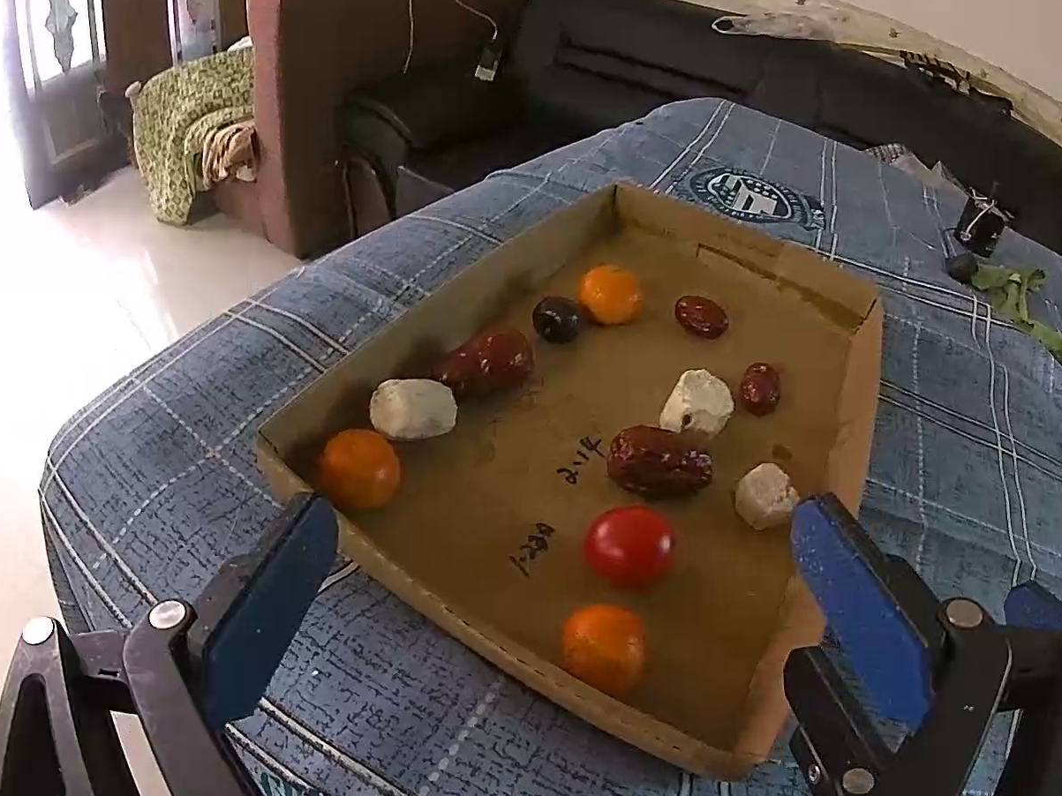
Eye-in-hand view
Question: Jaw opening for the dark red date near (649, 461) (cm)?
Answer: 2.9

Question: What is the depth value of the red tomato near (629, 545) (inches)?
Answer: 6.9

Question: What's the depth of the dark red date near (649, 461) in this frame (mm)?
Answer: 210

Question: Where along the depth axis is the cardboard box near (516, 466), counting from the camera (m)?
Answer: 0.223

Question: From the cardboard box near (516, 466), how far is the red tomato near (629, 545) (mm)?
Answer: 66

